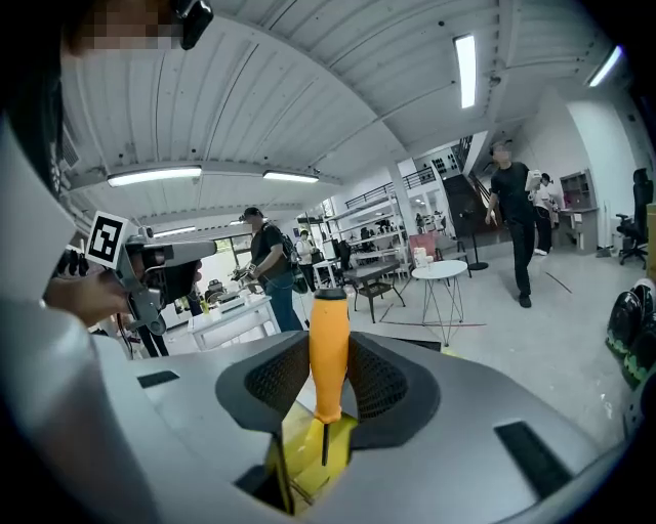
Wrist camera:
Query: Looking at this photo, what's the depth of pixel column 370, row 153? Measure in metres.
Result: 3.109 m
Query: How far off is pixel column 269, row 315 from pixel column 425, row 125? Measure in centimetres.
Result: 419.4 cm
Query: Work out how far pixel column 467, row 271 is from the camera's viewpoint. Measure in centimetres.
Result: 230.7 cm
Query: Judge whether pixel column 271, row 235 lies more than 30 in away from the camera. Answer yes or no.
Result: yes
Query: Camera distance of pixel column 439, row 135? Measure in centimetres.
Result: 242.8 cm
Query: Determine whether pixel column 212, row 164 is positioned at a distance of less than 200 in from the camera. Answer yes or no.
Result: yes
